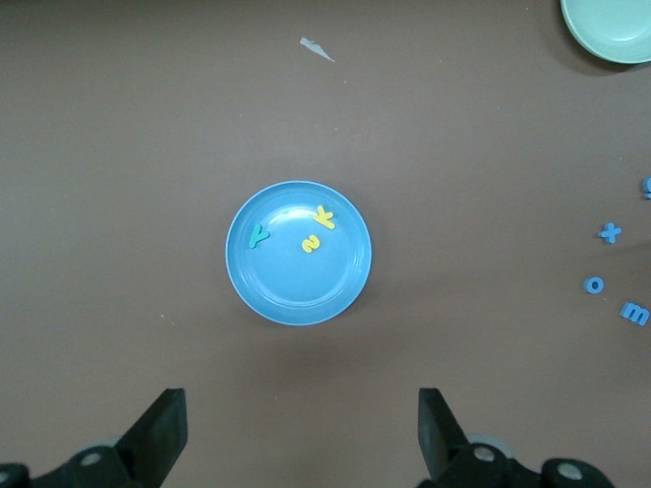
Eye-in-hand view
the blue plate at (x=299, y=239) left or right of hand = left
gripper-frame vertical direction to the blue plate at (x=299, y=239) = up
